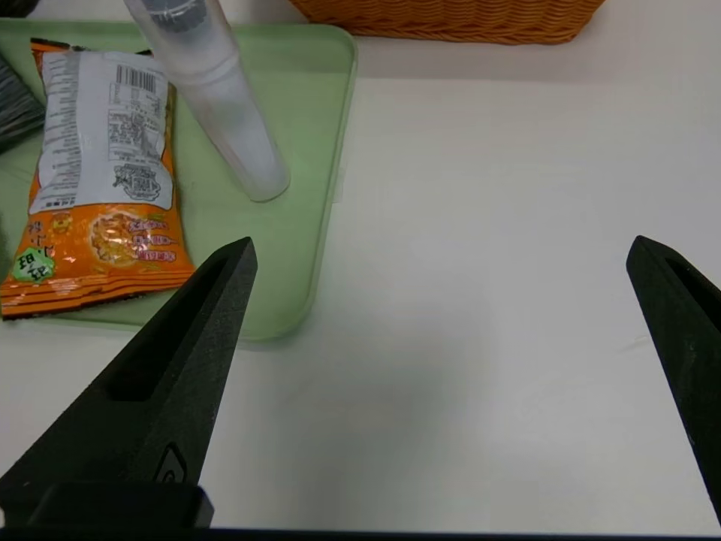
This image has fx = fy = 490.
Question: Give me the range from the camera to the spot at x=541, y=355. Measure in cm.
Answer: 28.4 centimetres.

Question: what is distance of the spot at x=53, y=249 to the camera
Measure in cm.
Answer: 29.9 centimetres.

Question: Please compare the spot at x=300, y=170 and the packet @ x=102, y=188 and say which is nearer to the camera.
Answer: The packet @ x=102, y=188.

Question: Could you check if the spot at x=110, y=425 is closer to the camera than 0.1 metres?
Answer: Yes.

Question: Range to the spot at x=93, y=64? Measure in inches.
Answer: 13.9 inches.

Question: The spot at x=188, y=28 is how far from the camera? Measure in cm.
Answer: 22.3 centimetres.

